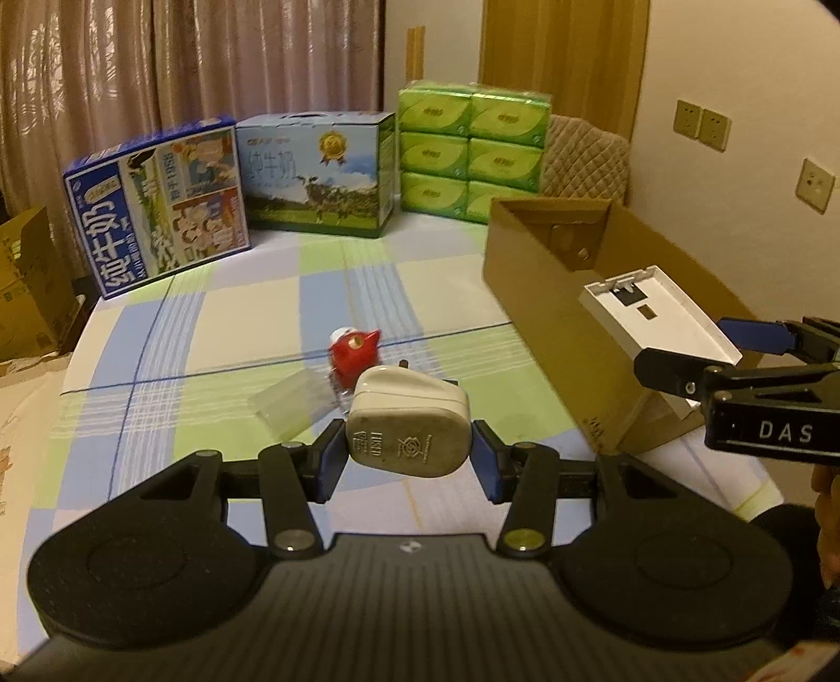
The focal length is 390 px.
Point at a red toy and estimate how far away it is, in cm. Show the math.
Position in the image: (354, 351)
Endpoints: (329, 359), (379, 359)
Span in the image = 379 - 329 = 50 px
True span ~ 4.7 cm
Depth = focal length * true span / span in the image = 390 * 4.7 / 50 = 36.7 cm
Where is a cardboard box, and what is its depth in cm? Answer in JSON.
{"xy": [570, 342], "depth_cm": 36.0}
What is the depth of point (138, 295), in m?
0.514
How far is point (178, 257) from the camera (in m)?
0.545
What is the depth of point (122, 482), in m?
0.285
